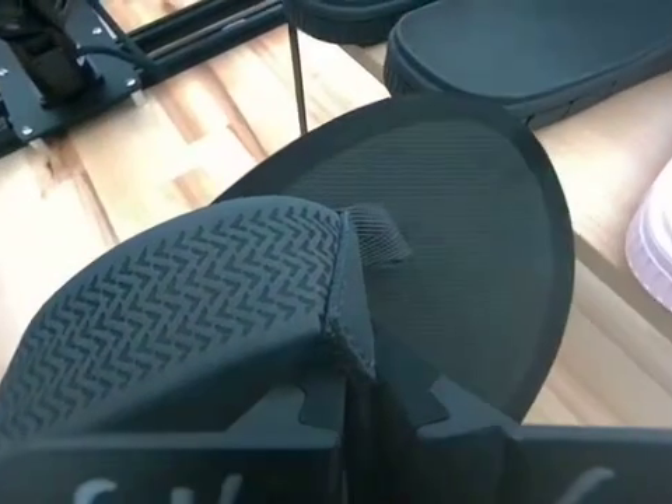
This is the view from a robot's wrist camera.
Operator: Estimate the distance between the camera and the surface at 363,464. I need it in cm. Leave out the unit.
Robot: 8.2
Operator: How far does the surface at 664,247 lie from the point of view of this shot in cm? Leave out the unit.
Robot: 15.6
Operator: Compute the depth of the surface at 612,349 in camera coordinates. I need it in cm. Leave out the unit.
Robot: 31.1
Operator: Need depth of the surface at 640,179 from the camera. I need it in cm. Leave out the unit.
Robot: 20.0
